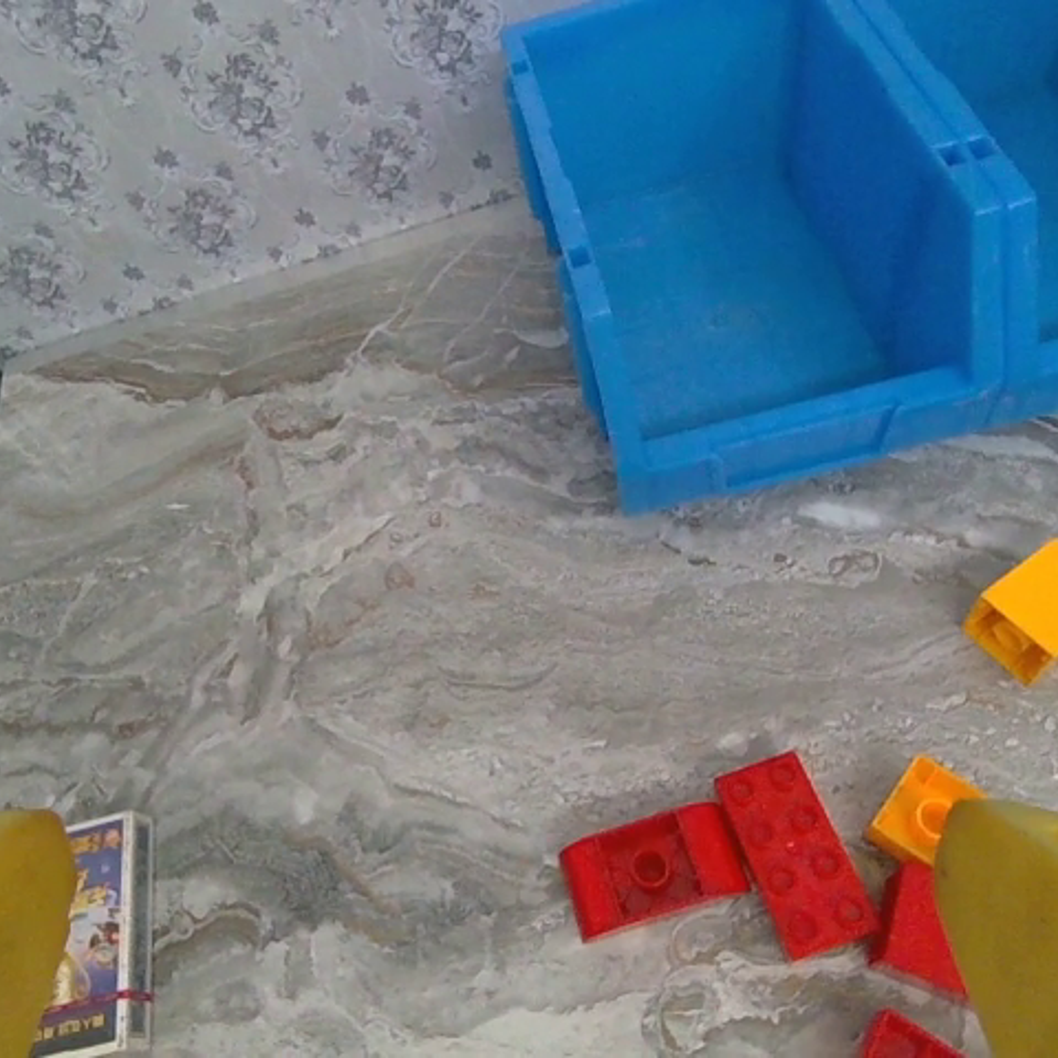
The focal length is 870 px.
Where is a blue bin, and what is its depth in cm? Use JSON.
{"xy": [776, 221], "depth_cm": 46.6}
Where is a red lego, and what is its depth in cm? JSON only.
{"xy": [801, 869], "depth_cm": 29.4}
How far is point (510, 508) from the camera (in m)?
0.416
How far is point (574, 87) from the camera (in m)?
0.437
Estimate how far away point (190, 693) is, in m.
0.402
